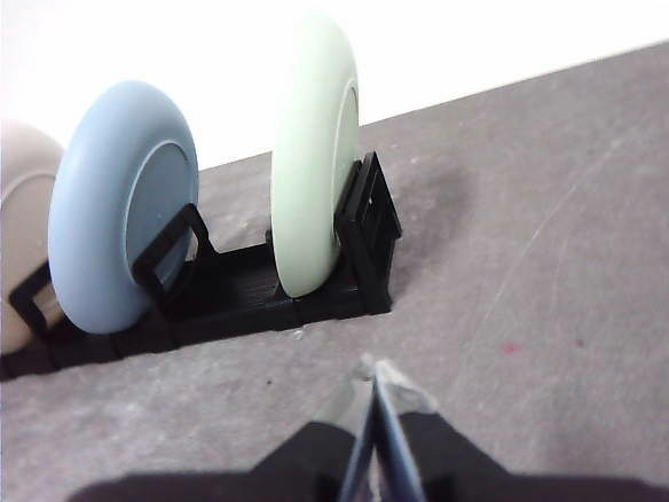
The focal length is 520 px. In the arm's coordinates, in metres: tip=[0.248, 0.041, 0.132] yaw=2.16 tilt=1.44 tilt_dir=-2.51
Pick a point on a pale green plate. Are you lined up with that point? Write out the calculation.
Pale green plate: at (313, 162)
Going straight down, the gripper lands: below the image
Offset right in the image ≈ -0.034 m
Offset up in the image ≈ 0.180 m
Image right, in the arm's axes = (cos(yaw), sin(yaw)) = (cos(2.16), sin(2.16)) = (-0.556, 0.831)
Image up, in the arm's axes = (-sin(yaw), cos(yaw)) = (-0.831, -0.556)
Move = offset right * image right + offset up * image up = -0.034 * (-0.556, 0.831) + 0.180 * (-0.831, -0.556) = (-0.131, -0.128) m
Target = tip + move = (0.248, 0.041) + (-0.131, -0.128) = (0.117, -0.087) m
Distance to move = sqrt((-0.131)^2 + (-0.128)^2) = 0.183 m
Lined up (within 0.02 m)? 0.183 >= 0.02, so no
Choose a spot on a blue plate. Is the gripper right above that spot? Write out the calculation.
Blue plate: at (120, 205)
Going straight down, the gripper lands: below the image
Offset right in the image ≈ -0.175 m
Offset up in the image ≈ 0.222 m
Image right, in the arm's axes = (cos(yaw), sin(yaw)) = (cos(2.16), sin(2.16)) = (-0.556, 0.831)
Image up, in the arm's axes = (-sin(yaw), cos(yaw)) = (-0.831, -0.556)
Move = offset right * image right + offset up * image up = -0.175 * (-0.556, 0.831) + 0.222 * (-0.831, -0.556) = (-0.087, -0.269) m
Target = tip + move = (0.248, 0.041) + (-0.087, -0.269) = (0.161, -0.228) m
Distance to move = sqrt((-0.087)^2 + (-0.269)^2) = 0.283 m
Lined up (within 0.02 m)? 0.283 >= 0.02, so no
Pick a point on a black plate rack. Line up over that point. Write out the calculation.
Black plate rack: at (246, 285)
Going straight down, the gripper lands: below the image
Offset right in the image ≈ -0.151 m
Offset up in the image ≈ 0.292 m
Image right, in the arm's axes = (cos(yaw), sin(yaw)) = (cos(2.16), sin(2.16)) = (-0.556, 0.831)
Image up, in the arm's axes = (-sin(yaw), cos(yaw)) = (-0.831, -0.556)
Move = offset right * image right + offset up * image up = -0.151 * (-0.556, 0.831) + 0.292 * (-0.831, -0.556) = (-0.159, -0.288) m
Target = tip + move = (0.248, 0.041) + (-0.159, -0.288) = (0.089, -0.247) m
Distance to move = sqrt((-0.159)^2 + (-0.288)^2) = 0.329 m
Lined up to begin with (within 0.02 m)? 0.329 >= 0.02, so no
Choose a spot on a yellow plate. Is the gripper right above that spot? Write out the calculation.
Yellow plate: at (21, 229)
Going straight down, the gripper lands: below the image
Offset right in the image ≈ -0.300 m
Offset up in the image ≈ 0.281 m
Image right, in the arm's axes = (cos(yaw), sin(yaw)) = (cos(2.16), sin(2.16)) = (-0.556, 0.831)
Image up, in the arm's axes = (-sin(yaw), cos(yaw)) = (-0.831, -0.556)
Move = offset right * image right + offset up * image up = -0.300 * (-0.556, 0.831) + 0.281 * (-0.831, -0.556) = (-0.067, -0.406) m
Target = tip + move = (0.248, 0.041) + (-0.067, -0.406) = (0.181, -0.365) m
Distance to move = sqrt((-0.067)^2 + (-0.406)^2) = 0.411 m
Lined up (within 0.02 m)? 0.411 >= 0.02, so no
